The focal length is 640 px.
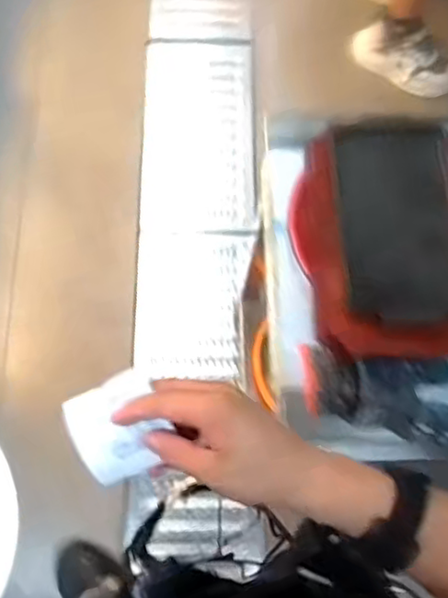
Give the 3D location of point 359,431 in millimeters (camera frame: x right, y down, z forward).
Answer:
(140, 138, 684)

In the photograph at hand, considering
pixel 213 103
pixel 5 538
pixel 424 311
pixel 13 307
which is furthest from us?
pixel 213 103

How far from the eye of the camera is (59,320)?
60.05 inches

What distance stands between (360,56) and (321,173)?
126.9cm

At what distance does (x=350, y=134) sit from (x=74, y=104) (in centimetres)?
109.6

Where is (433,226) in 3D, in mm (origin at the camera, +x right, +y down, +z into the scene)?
(216, -77, 671)

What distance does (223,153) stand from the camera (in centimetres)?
173.6

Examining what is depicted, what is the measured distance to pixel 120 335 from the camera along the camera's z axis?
150.9 centimetres

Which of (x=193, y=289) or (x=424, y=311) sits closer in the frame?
(x=424, y=311)

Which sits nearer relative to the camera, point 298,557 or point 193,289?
point 298,557

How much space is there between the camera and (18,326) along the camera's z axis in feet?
4.97

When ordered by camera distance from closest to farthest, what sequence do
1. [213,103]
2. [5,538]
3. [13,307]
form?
[5,538] → [13,307] → [213,103]

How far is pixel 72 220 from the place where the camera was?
5.182ft

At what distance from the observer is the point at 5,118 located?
5.223 ft

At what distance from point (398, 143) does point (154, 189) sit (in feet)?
3.71

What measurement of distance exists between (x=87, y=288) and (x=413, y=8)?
103.4 cm

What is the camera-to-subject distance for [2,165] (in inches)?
62.69

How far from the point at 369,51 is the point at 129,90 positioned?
0.67m

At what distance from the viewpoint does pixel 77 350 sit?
1.50 m

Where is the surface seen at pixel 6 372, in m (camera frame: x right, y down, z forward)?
(-0.513, 0.169, 1.480)

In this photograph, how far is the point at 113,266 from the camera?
5.084 feet

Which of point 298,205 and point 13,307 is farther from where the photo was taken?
point 13,307

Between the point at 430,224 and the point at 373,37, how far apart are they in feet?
3.97
